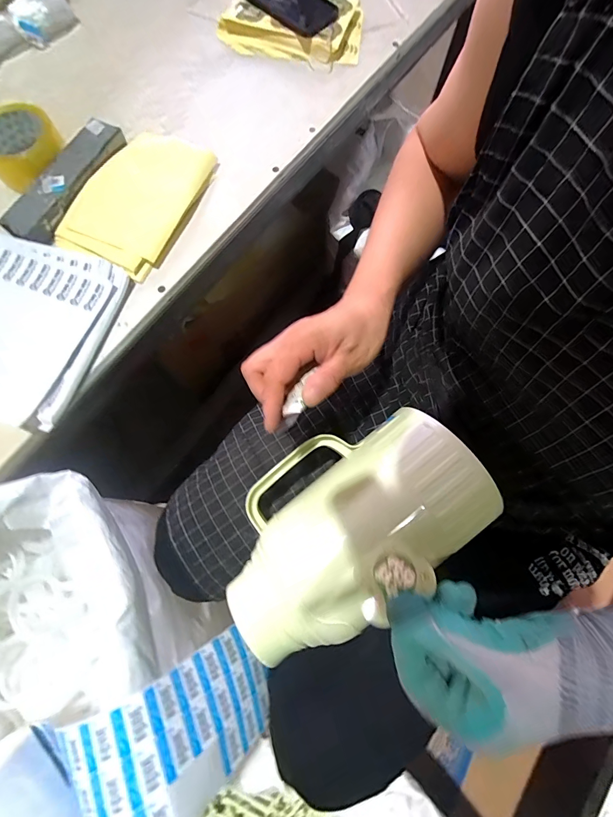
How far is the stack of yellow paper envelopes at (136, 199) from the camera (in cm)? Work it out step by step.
Endpoints: (176, 138), (102, 258)
Physical size ≈ 19.1 cm
Apparent size = √((176 − 102)² + (258 − 138)²) = 141 px
Focal length ≈ 360 px
Distance = focal length × physical size ÷ apparent size = 360 × 19.1 ÷ 141 = 48.8 cm
